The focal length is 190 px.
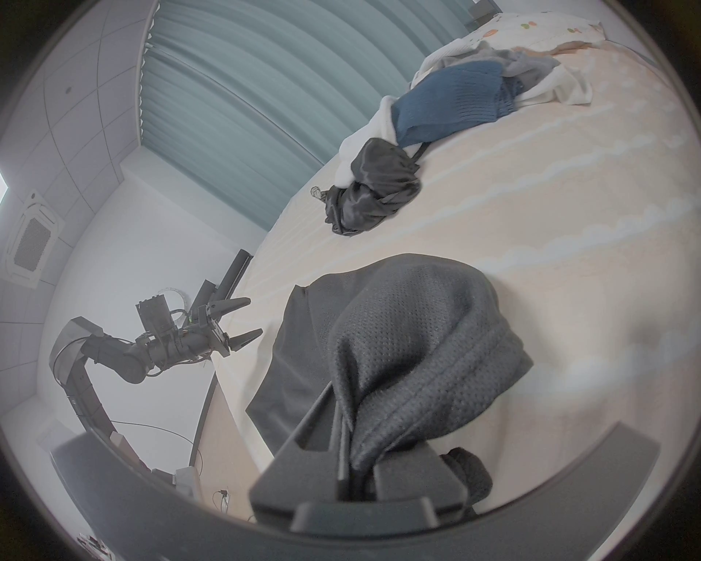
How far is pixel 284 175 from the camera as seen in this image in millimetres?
1786

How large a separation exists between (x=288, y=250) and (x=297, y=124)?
1.414 m

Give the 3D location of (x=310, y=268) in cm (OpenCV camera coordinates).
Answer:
(-7.6, -2.5, 36.1)

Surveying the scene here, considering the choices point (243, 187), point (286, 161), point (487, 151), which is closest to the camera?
point (487, 151)

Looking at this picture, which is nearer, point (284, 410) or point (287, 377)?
point (284, 410)

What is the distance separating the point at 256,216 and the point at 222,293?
119.3 centimetres

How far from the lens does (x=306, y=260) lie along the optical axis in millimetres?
402

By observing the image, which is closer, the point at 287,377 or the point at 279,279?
the point at 287,377

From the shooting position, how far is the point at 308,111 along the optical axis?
116.2cm

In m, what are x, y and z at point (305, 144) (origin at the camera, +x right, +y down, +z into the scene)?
(-0.399, -1.212, 1.430)

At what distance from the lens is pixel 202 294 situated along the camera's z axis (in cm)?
211.8

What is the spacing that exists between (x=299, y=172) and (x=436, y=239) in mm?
1971

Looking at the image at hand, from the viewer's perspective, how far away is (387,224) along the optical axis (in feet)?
0.793

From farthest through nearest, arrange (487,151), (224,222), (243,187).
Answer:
1. (224,222)
2. (243,187)
3. (487,151)

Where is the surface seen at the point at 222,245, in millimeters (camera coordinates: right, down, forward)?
(-1944, -542, 2540)

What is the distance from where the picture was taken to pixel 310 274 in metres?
0.345

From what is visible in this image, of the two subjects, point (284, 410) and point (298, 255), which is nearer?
point (284, 410)

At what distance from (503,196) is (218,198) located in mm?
3184

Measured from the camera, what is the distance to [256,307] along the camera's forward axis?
53.5 centimetres

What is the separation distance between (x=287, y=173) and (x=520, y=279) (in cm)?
213.4

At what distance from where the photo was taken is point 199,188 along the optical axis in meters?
2.103

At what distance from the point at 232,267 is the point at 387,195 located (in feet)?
9.110

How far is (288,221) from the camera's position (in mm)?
910
